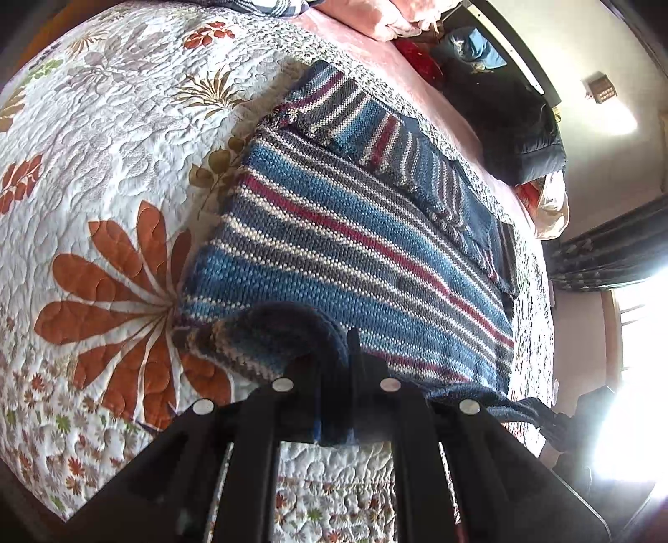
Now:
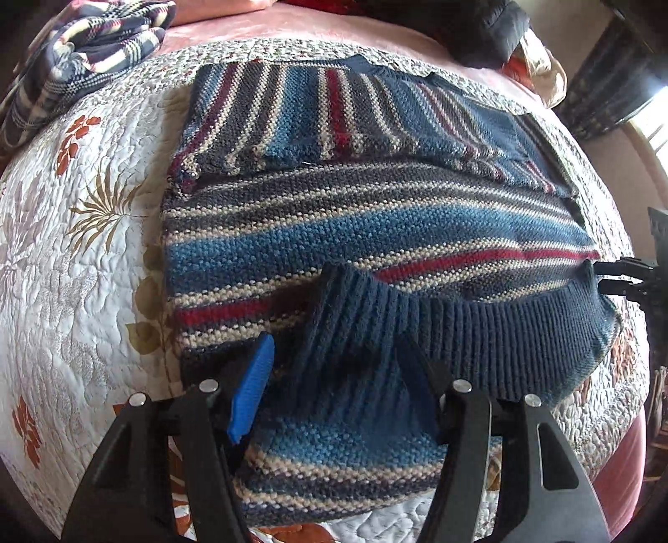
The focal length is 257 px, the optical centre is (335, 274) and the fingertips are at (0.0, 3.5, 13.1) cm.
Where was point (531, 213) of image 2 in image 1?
[469, 279]
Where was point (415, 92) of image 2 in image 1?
[435, 163]
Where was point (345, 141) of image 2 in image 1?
[377, 161]
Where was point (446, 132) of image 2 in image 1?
[438, 195]
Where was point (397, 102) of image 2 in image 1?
[419, 161]
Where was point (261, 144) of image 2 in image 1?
[332, 132]
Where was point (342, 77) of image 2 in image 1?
[397, 127]
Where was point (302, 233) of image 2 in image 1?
[329, 188]
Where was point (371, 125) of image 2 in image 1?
[396, 163]
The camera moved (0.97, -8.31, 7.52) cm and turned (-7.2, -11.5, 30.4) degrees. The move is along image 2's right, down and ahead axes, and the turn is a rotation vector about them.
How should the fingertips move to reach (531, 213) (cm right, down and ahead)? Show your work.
Match in image 1: (469, 279)
Lens distortion: too large to triangulate
Depth by eye ≈ 21.8 cm
Right of the camera ≈ 21.7 cm
Down from the camera ≈ -6.7 cm
Offset = (right, down, depth) - fingertips = (21.7, -6.7, 21.8) - (0.0, 3.5, 13.1) = (21.7, -10.2, 8.7) cm
Would closing now pinch that exact spot? no
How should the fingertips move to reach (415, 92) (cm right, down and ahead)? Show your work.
Match in image 1: (435, 163)
Lens distortion: too large to triangulate
Depth by eye ≈ 21.6 cm
Right of the camera ≈ 8.6 cm
Down from the camera ≈ -19.6 cm
Offset = (right, down, depth) - fingertips = (8.6, -19.6, 21.6) - (0.0, 3.5, 13.1) = (8.6, -23.1, 8.5) cm
Would closing now pinch that exact spot? no
